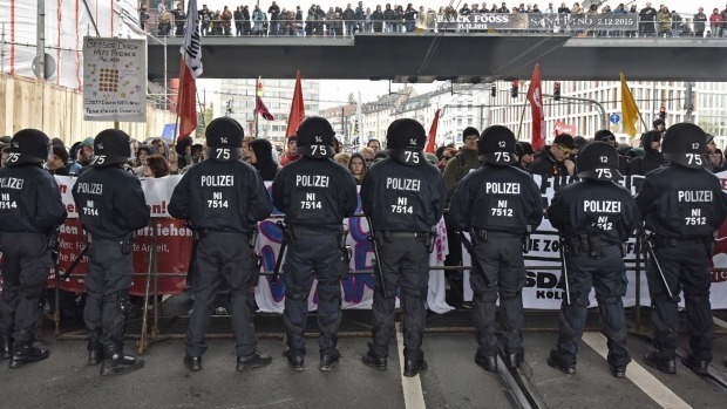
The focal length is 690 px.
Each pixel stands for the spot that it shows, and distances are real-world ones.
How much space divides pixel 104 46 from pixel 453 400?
6.14 m

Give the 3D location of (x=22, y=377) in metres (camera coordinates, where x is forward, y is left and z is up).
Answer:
(5.90, 2.92, -1.49)

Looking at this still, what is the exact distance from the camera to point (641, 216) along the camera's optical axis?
6.33 m

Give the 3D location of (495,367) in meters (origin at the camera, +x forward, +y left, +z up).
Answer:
(6.18, -1.18, -1.46)

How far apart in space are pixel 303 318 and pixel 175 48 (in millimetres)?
25529

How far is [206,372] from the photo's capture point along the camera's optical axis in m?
6.11

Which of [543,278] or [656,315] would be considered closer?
[656,315]

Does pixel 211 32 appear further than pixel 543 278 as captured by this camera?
Yes

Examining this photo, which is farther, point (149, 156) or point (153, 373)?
point (149, 156)

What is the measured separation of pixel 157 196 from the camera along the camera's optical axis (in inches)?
282

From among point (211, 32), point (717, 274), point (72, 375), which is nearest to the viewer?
point (72, 375)

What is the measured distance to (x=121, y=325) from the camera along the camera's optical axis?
241 inches

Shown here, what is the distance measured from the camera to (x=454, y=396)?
5586 millimetres

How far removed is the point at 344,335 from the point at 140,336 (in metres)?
2.06

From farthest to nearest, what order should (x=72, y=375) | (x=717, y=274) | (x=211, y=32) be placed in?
(x=211, y=32) → (x=717, y=274) → (x=72, y=375)

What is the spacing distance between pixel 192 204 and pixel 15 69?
18.2 m

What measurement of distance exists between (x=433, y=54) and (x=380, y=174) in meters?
23.8

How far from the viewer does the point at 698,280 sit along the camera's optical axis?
6.16 metres

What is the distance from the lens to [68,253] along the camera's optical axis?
7.24 meters

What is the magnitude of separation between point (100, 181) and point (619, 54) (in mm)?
28155

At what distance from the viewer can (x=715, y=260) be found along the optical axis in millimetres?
7594

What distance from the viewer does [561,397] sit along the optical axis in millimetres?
5543

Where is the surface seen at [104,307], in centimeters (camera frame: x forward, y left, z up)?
(608, 228, -91)
